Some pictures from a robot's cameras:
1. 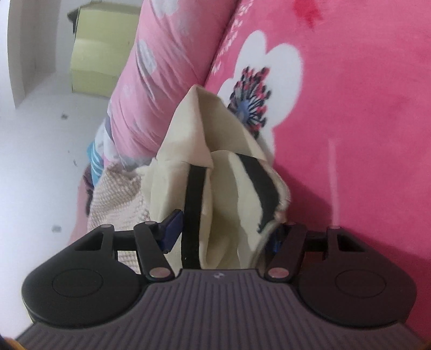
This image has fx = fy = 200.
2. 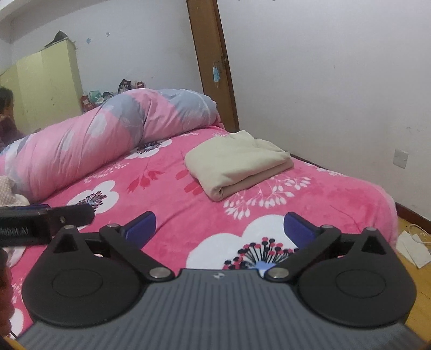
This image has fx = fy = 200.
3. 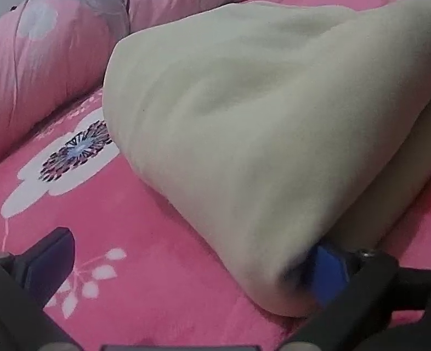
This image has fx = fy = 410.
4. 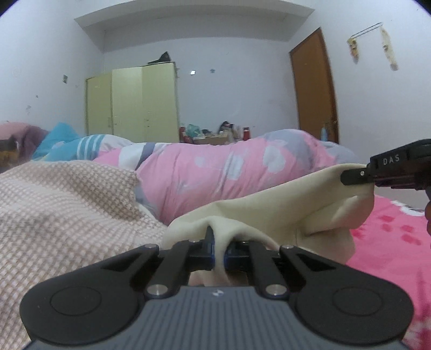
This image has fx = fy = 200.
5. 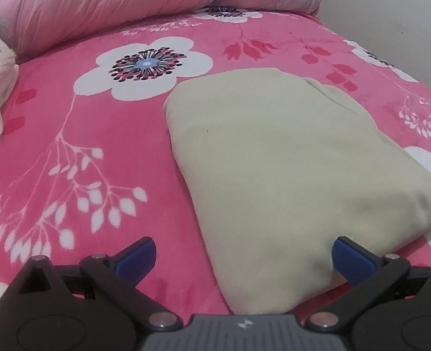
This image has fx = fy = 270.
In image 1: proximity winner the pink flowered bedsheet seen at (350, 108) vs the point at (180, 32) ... The pink flowered bedsheet seen at (350, 108).
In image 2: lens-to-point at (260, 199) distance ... 0.404 m.
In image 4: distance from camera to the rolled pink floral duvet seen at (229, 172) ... 0.592 m.
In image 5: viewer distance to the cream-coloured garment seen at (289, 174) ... 0.180 m.
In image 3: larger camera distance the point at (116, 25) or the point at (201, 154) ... The point at (116, 25).
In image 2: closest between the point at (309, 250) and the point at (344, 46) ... The point at (309, 250).
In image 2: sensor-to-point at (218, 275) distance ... 0.060 m.
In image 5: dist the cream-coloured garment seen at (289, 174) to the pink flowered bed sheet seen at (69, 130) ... 0.274 m.
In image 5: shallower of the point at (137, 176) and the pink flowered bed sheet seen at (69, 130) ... The point at (137, 176).
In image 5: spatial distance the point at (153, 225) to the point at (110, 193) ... 0.056 m.
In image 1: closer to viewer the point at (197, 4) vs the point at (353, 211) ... The point at (353, 211).
